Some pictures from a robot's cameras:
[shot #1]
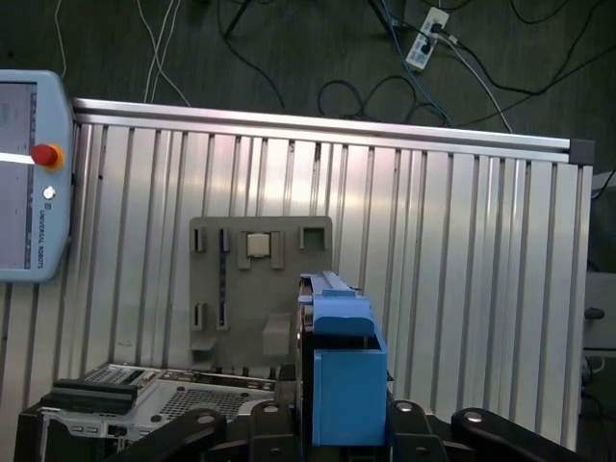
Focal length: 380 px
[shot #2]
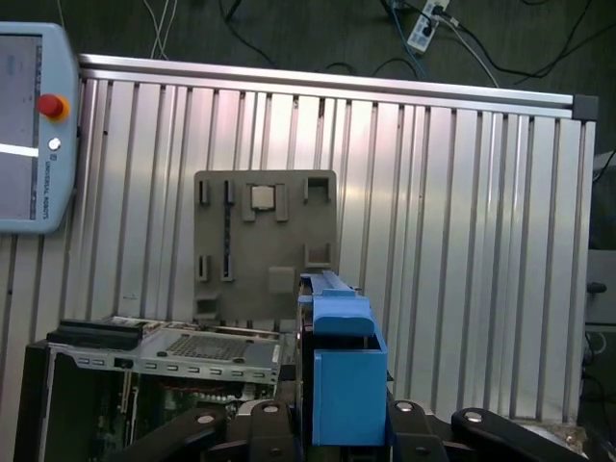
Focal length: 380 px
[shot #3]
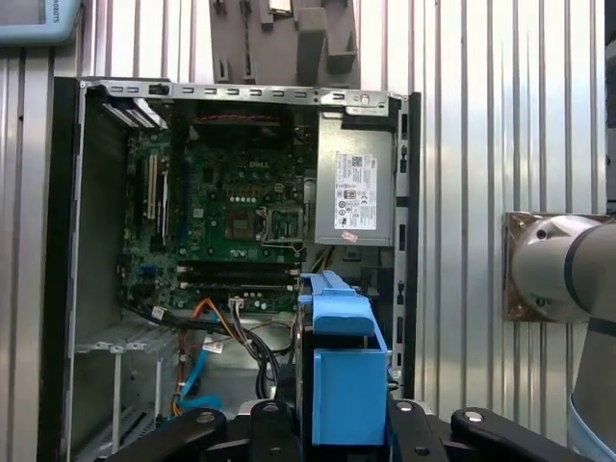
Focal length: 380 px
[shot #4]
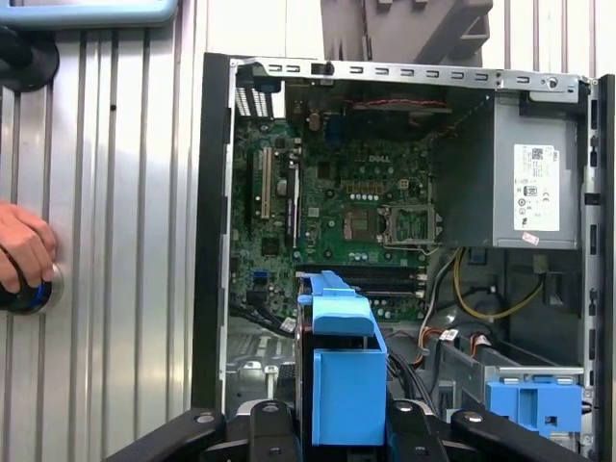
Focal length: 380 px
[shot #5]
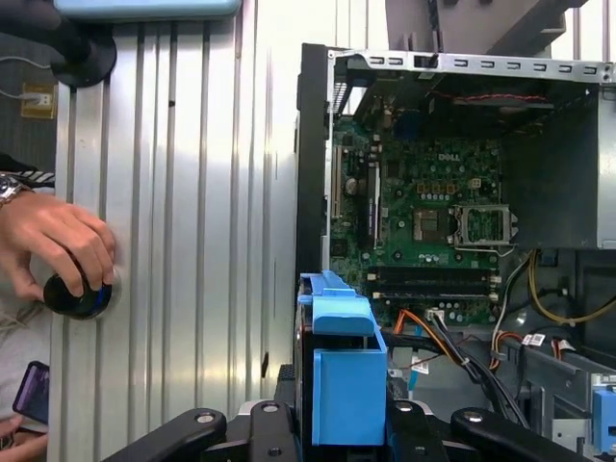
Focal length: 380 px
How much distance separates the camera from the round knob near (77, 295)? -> From the viewpoint of this photo, the round knob near (77, 295) is 40.2 cm away.
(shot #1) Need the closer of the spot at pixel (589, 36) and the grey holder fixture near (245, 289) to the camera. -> Of the spot at pixel (589, 36) and the grey holder fixture near (245, 289), nearest the camera position is the grey holder fixture near (245, 289).
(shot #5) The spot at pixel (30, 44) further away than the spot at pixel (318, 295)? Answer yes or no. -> yes
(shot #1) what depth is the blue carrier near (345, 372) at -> The camera is separated from the blue carrier near (345, 372) by 10.9 cm.
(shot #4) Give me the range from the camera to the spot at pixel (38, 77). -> The camera sees the spot at pixel (38, 77) at a depth of 47.6 cm.
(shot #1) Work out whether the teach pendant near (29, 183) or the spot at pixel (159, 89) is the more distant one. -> As for the teach pendant near (29, 183) and the spot at pixel (159, 89), the farther away is the spot at pixel (159, 89).
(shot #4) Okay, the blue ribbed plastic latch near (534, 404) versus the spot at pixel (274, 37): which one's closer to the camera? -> From the camera's viewpoint, the closer of the blue ribbed plastic latch near (534, 404) and the spot at pixel (274, 37) is the blue ribbed plastic latch near (534, 404).
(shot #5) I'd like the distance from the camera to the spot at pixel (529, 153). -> The picture puts the spot at pixel (529, 153) at a depth of 41.9 cm.
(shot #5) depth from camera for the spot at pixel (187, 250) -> Relative to the camera, the spot at pixel (187, 250) sits at a depth of 46.4 cm.
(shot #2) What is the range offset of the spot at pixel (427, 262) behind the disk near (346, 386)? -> The additional distance from the camera to the spot at pixel (427, 262), beyond the disk near (346, 386), is 45.9 cm.
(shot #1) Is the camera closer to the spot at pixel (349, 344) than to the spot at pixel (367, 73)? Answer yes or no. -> yes
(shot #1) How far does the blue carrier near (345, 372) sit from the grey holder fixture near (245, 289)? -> In the real scene, the grey holder fixture near (245, 289) and the blue carrier near (345, 372) are separated by 45.8 cm, point to point.
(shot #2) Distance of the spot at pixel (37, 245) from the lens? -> As far as I can tell, the spot at pixel (37, 245) is 56.2 cm from the camera.
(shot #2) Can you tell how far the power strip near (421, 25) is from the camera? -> The distance from the camera to the power strip near (421, 25) is 141.0 cm.
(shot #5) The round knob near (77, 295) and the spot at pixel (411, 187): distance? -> The spot at pixel (411, 187) lies at a distance from the round knob near (77, 295) of about 39.3 cm.
